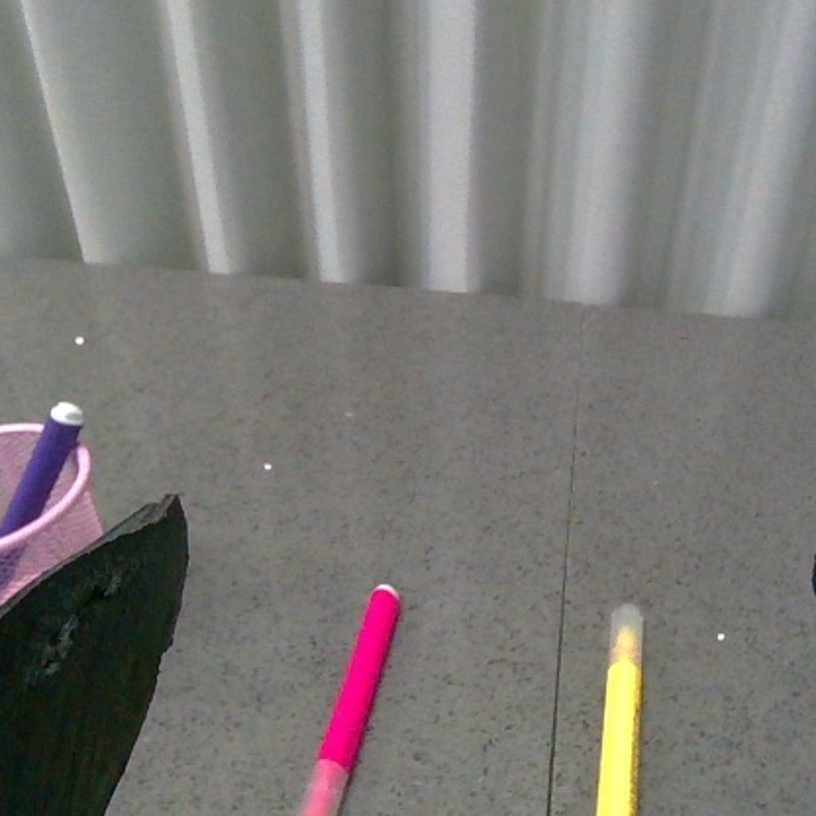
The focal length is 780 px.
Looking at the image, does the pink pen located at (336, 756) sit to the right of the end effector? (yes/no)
No.

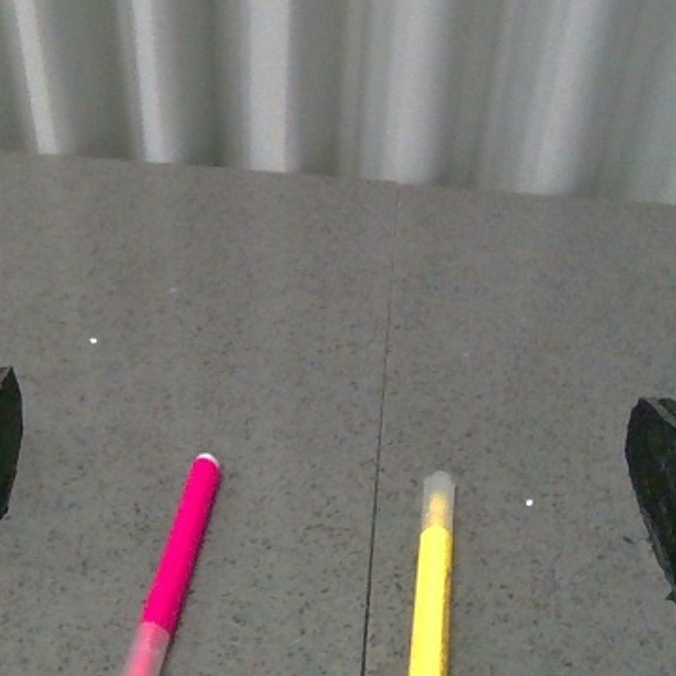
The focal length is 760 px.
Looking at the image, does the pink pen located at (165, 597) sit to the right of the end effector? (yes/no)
No.

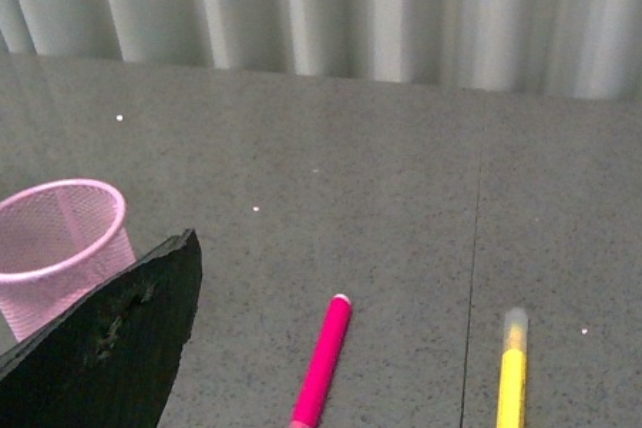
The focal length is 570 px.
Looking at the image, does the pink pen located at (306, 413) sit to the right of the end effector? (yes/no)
No.

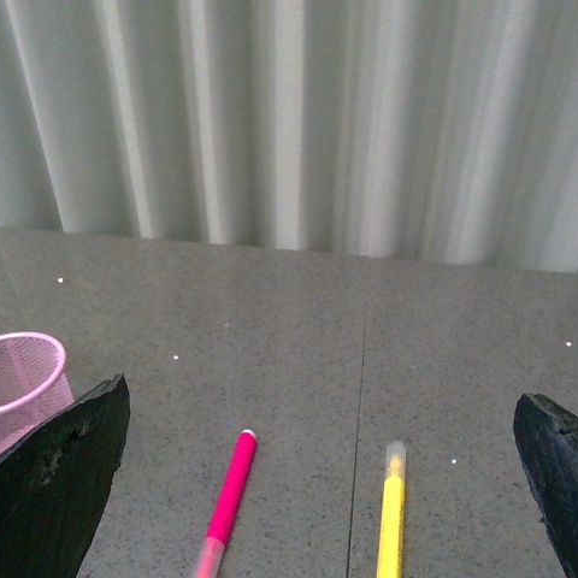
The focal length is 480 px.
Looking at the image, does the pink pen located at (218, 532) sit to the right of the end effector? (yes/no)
No.

